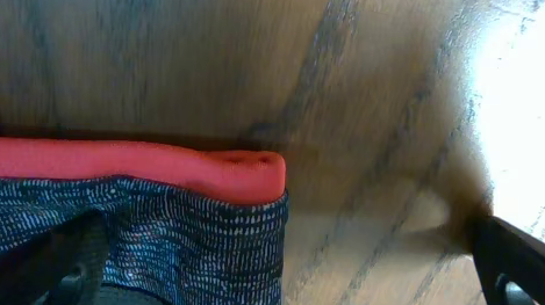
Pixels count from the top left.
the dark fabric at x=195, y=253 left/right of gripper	Left.
